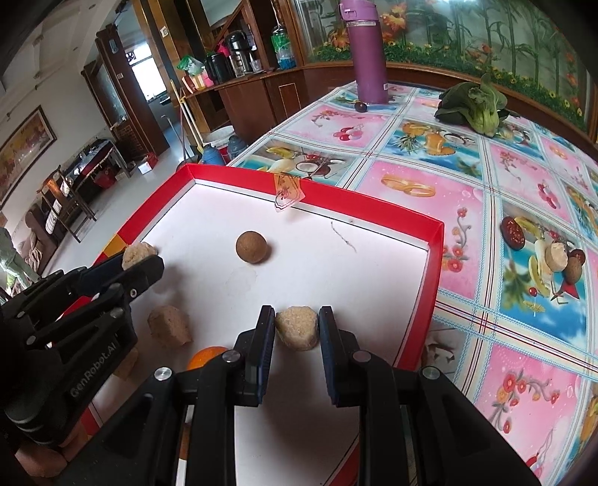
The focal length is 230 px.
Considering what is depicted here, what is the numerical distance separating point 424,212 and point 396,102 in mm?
317

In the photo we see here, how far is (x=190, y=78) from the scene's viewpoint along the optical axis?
125.5 centimetres

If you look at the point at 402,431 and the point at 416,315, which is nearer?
the point at 402,431

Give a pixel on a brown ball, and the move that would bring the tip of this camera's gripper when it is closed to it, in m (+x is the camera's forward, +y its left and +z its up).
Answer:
(251, 247), offset (0.019, 0.030, 0.040)

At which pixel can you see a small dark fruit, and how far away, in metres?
[361, 107], 0.315 metres

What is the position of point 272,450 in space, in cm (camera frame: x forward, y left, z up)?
(8.7, 1.2, -10.4)

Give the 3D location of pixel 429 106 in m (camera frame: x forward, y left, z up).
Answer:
(0.311, -0.249, 0.273)

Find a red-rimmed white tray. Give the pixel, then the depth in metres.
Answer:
(374, 204), 0.147 metres

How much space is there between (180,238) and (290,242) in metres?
0.10

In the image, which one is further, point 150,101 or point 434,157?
point 150,101

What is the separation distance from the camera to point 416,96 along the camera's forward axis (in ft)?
1.14

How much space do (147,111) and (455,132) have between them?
3669 mm

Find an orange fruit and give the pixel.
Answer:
[206, 356]

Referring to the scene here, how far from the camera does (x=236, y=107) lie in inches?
50.86

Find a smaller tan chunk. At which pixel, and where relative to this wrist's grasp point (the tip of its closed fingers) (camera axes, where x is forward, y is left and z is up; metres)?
(297, 327), offset (-0.016, 0.000, -0.002)

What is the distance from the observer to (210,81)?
1194mm

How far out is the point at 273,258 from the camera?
16.2 centimetres

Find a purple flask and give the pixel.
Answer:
[365, 52]

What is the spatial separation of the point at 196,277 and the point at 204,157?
1.54 meters

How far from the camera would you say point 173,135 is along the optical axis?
306.3cm

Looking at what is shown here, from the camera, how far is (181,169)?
0.22 m

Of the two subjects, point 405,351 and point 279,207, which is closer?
point 405,351

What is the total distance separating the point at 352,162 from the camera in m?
0.23
